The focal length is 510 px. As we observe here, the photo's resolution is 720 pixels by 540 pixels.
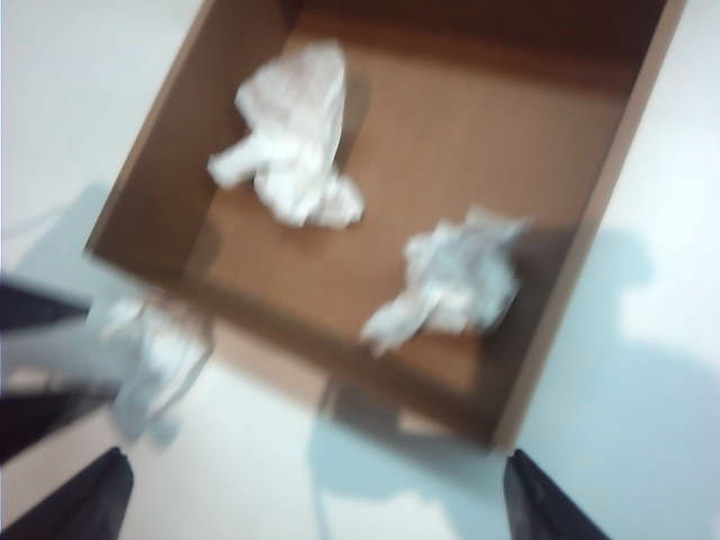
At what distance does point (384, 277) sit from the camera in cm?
25.0

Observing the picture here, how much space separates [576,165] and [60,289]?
0.305m

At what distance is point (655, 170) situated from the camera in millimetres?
224

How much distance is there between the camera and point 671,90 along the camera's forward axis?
230mm

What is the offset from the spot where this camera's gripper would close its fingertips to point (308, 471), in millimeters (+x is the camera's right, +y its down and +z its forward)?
(-19, 60, 150)

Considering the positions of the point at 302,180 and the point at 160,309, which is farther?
the point at 160,309

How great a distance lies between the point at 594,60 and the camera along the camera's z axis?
238mm

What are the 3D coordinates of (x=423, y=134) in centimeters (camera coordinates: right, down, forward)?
(2.9, -6.8, 25.9)

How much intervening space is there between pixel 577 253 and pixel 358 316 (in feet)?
0.372

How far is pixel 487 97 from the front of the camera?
25.2 cm

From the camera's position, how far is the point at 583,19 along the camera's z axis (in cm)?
21.9

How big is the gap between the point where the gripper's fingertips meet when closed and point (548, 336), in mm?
99

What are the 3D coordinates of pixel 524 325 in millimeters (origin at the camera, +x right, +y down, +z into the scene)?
(69, 25, 225)

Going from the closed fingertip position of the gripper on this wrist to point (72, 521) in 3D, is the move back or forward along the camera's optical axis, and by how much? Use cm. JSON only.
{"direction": "back", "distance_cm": 2.0}

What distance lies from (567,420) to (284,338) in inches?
5.02

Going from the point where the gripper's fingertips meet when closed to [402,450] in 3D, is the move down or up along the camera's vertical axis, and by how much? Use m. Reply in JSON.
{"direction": "down", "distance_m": 0.046}

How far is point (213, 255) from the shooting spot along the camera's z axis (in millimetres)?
289

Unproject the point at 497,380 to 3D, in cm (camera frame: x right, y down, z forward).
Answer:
(5.7, 4.9, 22.4)

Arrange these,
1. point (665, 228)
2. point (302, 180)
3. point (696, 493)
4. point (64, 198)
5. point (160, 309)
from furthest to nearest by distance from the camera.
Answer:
1. point (64, 198)
2. point (160, 309)
3. point (302, 180)
4. point (665, 228)
5. point (696, 493)

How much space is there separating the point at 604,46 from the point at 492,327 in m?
0.135

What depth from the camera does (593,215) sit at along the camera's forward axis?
0.560ft

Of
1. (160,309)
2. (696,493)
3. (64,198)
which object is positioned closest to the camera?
(696,493)

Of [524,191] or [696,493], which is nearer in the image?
[696,493]

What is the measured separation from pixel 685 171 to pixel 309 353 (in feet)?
0.587

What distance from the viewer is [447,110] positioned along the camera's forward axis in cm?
25.8

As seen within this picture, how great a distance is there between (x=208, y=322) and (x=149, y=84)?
16.5 centimetres
